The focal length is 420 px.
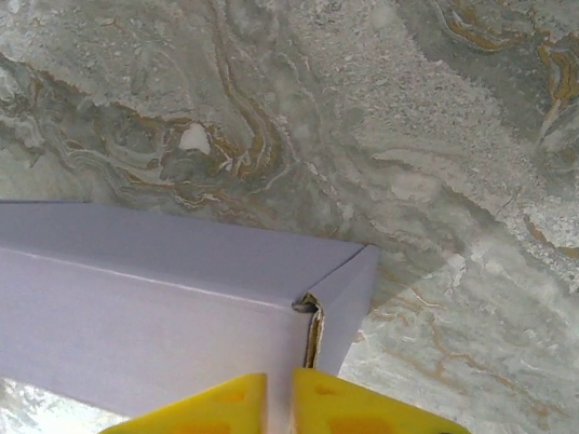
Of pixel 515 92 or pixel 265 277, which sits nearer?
pixel 265 277

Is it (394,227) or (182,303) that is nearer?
(182,303)

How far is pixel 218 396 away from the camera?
77 millimetres

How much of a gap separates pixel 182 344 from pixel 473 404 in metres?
0.178

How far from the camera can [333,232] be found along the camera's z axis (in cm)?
23.9

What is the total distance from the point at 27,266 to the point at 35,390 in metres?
0.244

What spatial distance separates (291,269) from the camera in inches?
5.30

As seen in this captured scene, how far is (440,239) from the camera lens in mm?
223

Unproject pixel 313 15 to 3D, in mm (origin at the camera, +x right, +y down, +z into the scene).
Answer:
(13, -113, 240)

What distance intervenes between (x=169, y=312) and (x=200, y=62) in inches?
7.66

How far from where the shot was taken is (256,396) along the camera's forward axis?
0.077 meters

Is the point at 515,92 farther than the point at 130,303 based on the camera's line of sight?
Yes

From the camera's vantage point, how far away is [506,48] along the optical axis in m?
0.212

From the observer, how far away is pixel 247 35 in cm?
25.1

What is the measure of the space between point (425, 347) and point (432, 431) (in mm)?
173

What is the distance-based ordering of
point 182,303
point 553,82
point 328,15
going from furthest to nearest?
point 328,15, point 553,82, point 182,303

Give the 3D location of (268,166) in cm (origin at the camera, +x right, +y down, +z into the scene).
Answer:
(-1.3, -2.9, 24.9)

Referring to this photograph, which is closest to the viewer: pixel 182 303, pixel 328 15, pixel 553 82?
pixel 182 303

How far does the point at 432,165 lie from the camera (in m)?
0.223

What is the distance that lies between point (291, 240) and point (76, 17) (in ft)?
0.725

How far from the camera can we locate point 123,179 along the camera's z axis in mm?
278

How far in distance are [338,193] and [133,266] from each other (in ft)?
0.470

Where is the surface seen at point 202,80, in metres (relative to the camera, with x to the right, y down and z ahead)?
(-0.054, -0.084, 0.260)
